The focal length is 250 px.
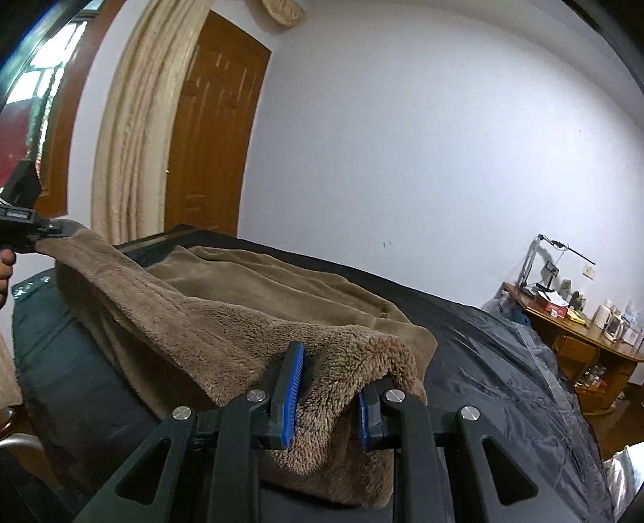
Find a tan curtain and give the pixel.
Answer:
[129,121]

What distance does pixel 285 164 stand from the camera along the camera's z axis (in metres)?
1.729

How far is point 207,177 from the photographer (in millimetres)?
1529

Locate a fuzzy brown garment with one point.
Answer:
(250, 306)

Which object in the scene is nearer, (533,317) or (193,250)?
(193,250)

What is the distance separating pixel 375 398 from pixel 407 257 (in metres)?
1.678

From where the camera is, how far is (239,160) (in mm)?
1775

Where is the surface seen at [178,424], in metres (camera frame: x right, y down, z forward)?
(-0.047, 0.045, 0.060)

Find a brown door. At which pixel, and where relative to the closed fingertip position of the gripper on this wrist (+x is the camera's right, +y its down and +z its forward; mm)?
(213, 121), offset (-770, -1140, 1186)

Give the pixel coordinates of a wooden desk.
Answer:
(580, 334)

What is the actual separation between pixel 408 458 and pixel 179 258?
53.8 cm

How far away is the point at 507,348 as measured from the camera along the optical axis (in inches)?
16.93

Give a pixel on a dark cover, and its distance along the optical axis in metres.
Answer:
(495, 362), 0.377 metres

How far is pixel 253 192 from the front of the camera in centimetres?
189.7

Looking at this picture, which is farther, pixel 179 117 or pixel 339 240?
pixel 339 240

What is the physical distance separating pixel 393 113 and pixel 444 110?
0.348 m

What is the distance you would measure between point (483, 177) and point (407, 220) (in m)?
0.622

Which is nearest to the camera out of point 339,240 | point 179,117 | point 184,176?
point 179,117

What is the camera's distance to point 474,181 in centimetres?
132.2

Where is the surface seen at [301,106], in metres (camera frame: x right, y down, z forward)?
(-0.188, -1.324, 1.524)

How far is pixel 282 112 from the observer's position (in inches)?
62.51

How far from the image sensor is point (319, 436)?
0.077 m
